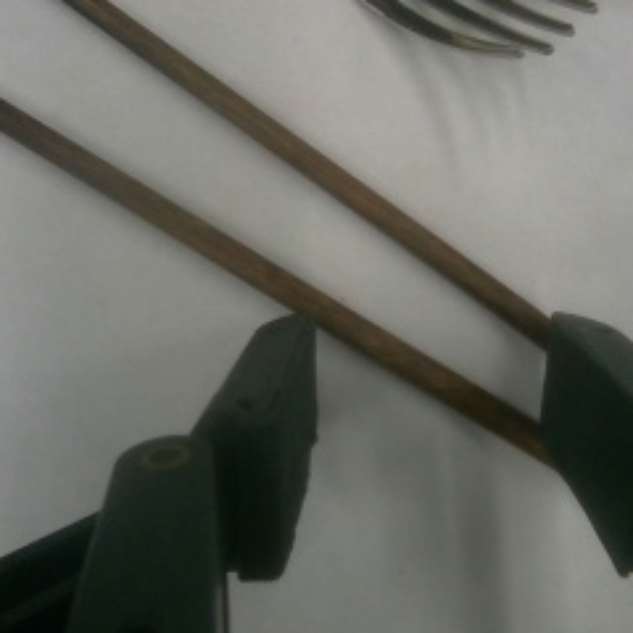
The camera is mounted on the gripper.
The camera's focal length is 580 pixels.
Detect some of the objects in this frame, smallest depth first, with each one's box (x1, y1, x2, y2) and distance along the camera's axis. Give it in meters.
brown wooden chopstick: [63, 0, 551, 348]; 0.108 m
silver metal fork: [364, 0, 596, 58]; 0.112 m

